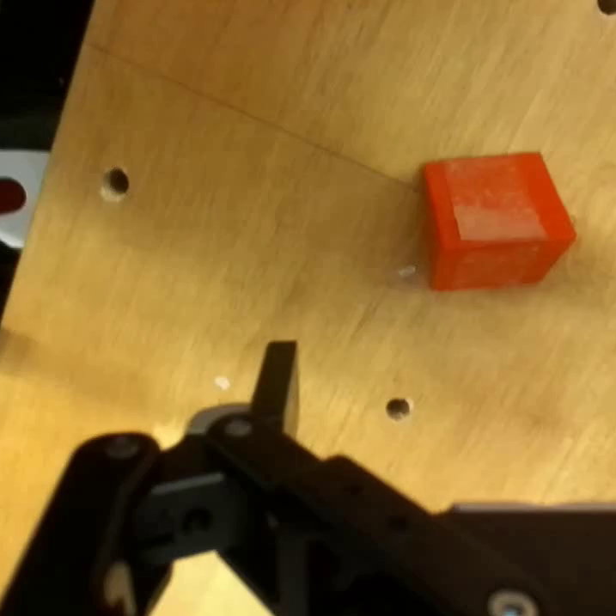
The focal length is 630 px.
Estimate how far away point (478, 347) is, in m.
0.237
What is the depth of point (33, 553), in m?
0.084
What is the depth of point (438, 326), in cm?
23.5
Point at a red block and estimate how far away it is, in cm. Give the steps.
Position in the image: (504, 233)
Endpoints: (432, 226), (567, 215)
Size in the image = sqrt((567 - 432)^2 + (226 - 215)^2) = 135 px
Real size ≈ 4.0 cm
Distance from the camera = focal length * real size / size in the image = 630 * 4.0 / 135 = 18.7 cm
